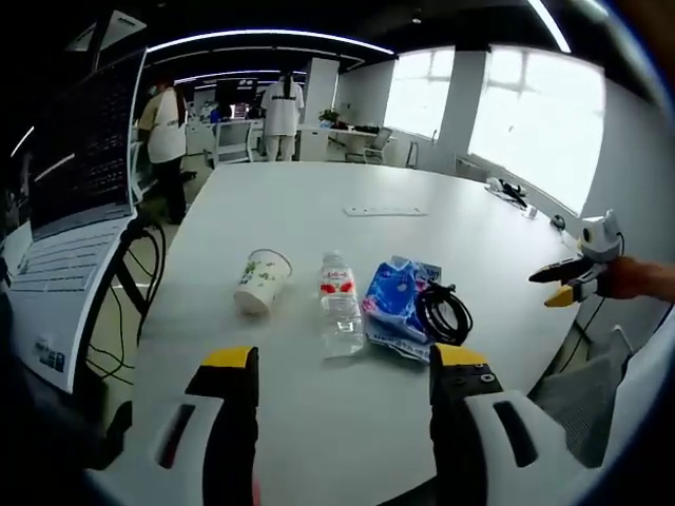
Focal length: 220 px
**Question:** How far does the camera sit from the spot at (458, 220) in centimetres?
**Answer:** Approximately 69.7 centimetres.

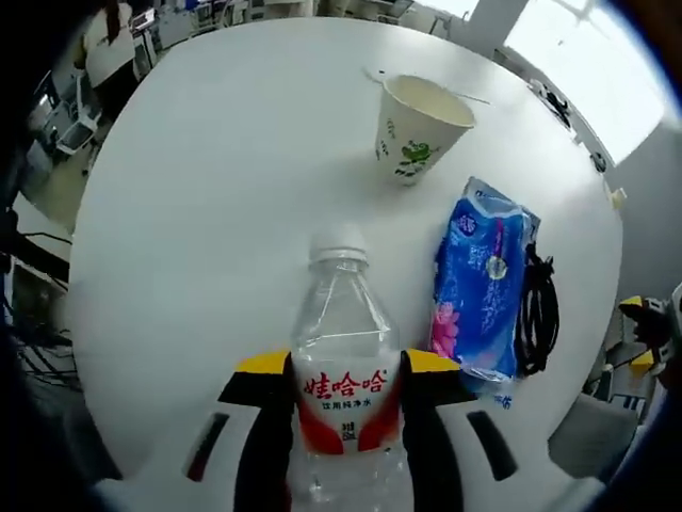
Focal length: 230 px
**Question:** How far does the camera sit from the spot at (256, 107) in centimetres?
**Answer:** Approximately 20.1 centimetres.

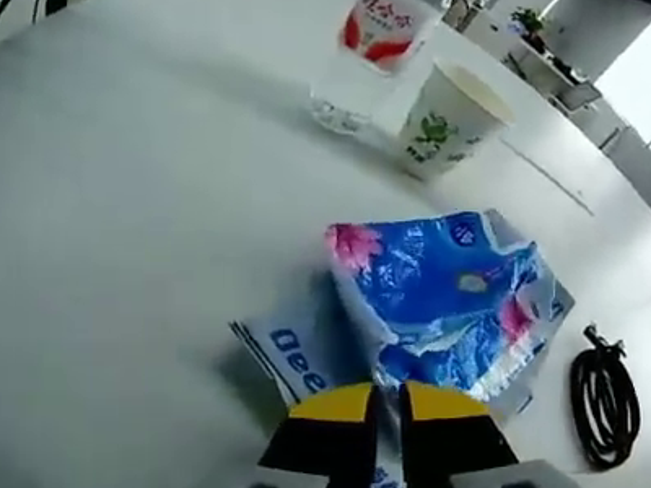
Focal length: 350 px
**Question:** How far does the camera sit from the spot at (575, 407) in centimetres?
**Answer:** Approximately 17.9 centimetres.

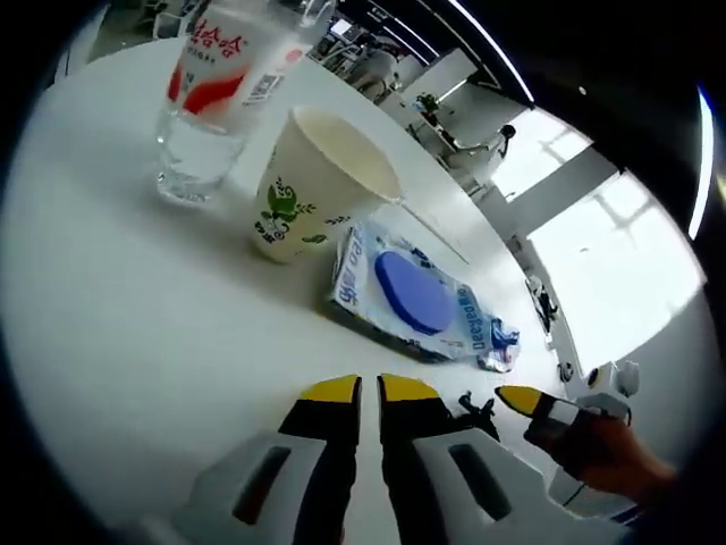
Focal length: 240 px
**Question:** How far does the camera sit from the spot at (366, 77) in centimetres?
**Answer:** Approximately 164.1 centimetres.

